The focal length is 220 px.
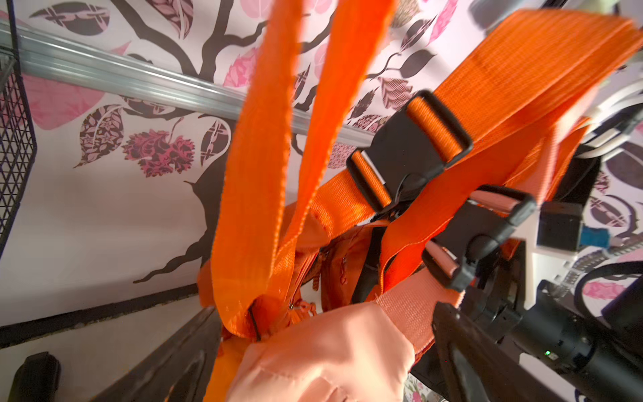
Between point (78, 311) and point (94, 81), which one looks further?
point (78, 311)

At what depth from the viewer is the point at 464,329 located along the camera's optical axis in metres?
0.08

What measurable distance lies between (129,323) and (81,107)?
361mm

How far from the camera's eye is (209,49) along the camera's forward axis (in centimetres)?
26.5

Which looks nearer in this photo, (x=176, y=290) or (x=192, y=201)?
(x=192, y=201)

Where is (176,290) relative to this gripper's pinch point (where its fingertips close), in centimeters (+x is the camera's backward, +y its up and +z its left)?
(-39.6, -15.0, 32.4)

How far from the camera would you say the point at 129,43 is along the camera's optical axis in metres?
0.23

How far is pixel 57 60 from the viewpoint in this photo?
20.3cm

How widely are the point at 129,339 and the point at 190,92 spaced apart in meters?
0.41

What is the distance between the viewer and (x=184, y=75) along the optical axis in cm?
26.3

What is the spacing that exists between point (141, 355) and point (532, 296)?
0.56 meters

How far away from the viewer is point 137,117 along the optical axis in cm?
27.3

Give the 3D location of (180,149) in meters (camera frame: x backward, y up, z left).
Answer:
(-0.329, 0.059, 0.210)

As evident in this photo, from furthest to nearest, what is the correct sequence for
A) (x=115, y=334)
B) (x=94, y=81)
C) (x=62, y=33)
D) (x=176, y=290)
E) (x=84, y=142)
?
(x=176, y=290) > (x=115, y=334) > (x=84, y=142) > (x=94, y=81) > (x=62, y=33)

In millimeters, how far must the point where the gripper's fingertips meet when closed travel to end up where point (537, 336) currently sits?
244

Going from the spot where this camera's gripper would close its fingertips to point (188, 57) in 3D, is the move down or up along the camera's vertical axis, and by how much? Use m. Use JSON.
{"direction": "up", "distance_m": 0.197}

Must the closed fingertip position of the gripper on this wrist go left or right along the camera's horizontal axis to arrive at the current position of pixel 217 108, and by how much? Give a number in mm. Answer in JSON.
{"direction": "left", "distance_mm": 143}

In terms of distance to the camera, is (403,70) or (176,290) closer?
(403,70)

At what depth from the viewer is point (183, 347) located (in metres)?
0.07

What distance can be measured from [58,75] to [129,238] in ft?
0.84

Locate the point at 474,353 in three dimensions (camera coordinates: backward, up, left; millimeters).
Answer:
(-71, -48, -48)

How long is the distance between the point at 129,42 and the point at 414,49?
42.6cm

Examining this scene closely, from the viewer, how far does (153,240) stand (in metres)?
0.41

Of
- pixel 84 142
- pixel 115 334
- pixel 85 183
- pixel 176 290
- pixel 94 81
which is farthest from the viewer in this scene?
pixel 176 290

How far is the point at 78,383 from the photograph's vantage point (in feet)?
1.09

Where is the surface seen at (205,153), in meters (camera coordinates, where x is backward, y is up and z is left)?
(-0.354, 0.059, 0.186)

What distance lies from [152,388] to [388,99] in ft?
1.71
